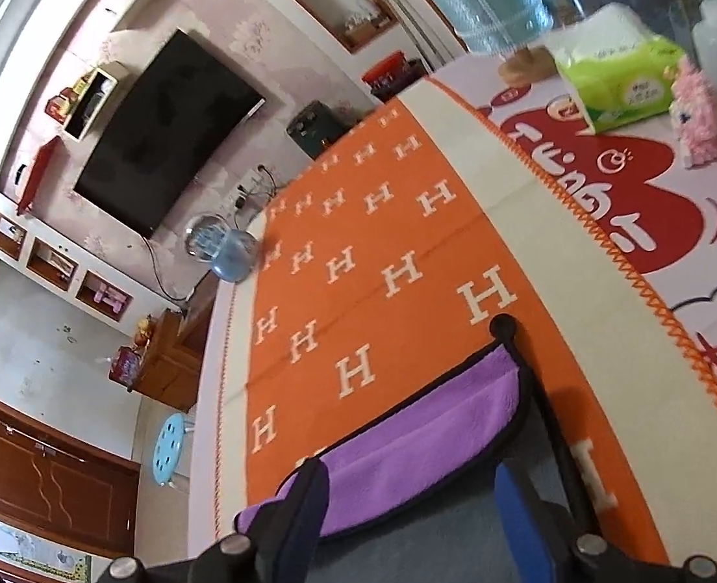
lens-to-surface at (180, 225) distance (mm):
2236
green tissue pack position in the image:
(618, 82)
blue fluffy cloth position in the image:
can't see any blue fluffy cloth
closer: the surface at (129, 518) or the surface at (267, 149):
surface at (267, 149)
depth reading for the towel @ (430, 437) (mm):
250
